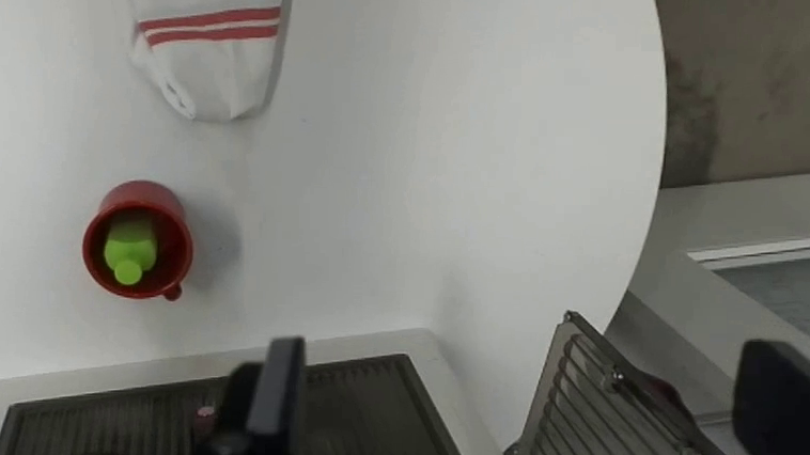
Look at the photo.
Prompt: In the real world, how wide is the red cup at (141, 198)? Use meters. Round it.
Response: Just about 0.10 m.

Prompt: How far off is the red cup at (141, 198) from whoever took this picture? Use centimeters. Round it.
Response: 72 cm from the camera.

